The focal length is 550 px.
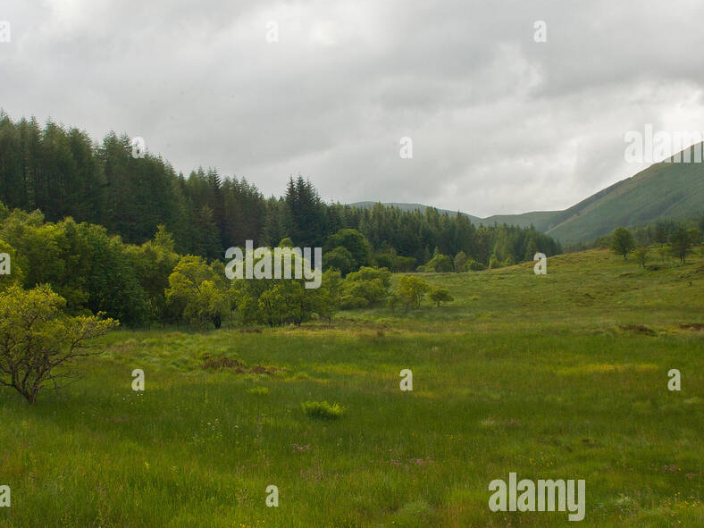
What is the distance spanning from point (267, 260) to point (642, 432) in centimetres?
5143

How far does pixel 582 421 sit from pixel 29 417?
64.2 ft

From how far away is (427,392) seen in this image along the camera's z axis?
87.1 ft

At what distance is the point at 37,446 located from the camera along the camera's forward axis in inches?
508

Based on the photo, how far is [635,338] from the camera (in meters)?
41.5

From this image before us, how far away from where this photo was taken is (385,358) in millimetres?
37558

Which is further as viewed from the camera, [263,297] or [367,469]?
[263,297]

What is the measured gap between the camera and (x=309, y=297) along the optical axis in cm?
6200

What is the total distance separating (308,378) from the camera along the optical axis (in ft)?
96.6

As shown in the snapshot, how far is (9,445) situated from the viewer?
41.3ft

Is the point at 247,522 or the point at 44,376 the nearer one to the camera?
the point at 247,522

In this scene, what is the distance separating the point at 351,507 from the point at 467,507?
101 inches

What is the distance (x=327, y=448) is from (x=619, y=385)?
17917 mm

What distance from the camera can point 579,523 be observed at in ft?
39.0

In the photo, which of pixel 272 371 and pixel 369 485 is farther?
pixel 272 371

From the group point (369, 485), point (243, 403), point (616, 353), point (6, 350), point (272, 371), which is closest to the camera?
point (369, 485)

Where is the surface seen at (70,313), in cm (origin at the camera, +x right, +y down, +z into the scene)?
(-2669, 462, 4903)

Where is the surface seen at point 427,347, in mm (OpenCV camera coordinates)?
(5278, 6235, 41309)

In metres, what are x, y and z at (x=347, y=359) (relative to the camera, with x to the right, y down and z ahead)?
(-0.48, 6.42, 36.77)

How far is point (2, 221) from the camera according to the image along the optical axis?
56.2 meters

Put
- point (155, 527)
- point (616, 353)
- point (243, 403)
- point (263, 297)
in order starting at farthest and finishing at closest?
point (263, 297) → point (616, 353) → point (243, 403) → point (155, 527)

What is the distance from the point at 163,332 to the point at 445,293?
40.8 metres

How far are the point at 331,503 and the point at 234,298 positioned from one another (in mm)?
55722
